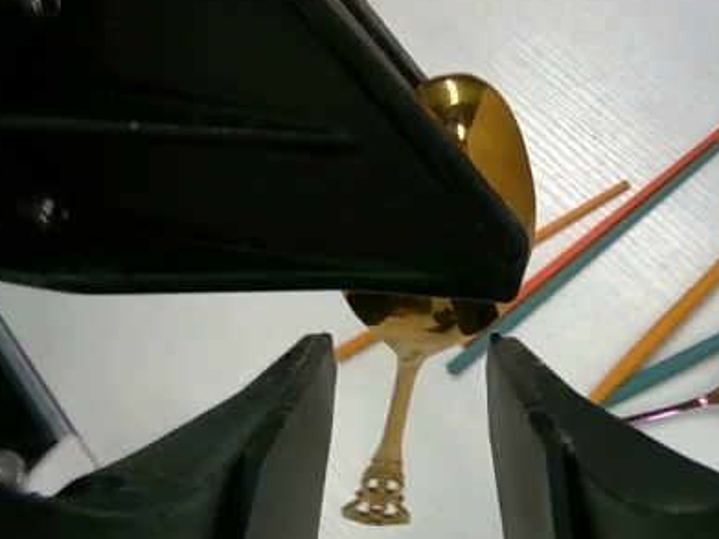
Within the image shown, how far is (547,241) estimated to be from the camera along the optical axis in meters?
0.389

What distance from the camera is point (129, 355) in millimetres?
470

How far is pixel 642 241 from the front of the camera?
371 mm

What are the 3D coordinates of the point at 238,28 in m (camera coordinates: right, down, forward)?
(-0.016, -0.032, 0.097)

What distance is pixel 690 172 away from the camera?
0.368m

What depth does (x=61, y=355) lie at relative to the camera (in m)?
0.489

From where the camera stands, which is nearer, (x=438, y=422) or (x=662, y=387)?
(x=662, y=387)

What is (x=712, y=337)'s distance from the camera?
34.3 cm

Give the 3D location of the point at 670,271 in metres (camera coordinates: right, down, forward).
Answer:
(0.160, 0.001, 0.363)

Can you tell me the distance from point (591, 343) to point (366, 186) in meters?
0.291

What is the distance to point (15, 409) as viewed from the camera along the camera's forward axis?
1.592 feet

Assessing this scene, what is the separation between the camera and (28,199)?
3.97 inches

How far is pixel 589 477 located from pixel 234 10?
0.072 metres

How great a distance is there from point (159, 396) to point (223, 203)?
37.2 cm

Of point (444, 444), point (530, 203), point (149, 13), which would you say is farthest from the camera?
point (444, 444)

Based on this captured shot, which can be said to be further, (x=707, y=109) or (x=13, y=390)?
(x=13, y=390)

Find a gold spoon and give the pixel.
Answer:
(399,411)

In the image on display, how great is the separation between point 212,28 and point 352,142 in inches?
0.96
